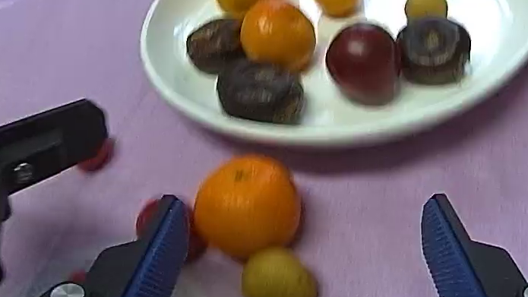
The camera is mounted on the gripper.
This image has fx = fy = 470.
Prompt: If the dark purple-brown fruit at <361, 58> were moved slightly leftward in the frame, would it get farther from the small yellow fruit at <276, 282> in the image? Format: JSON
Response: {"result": "no"}

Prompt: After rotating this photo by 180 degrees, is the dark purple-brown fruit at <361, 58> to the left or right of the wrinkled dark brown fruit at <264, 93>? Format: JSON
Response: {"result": "left"}

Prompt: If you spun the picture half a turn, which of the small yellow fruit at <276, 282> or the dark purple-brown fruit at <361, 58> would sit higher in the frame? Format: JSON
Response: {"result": "the small yellow fruit"}

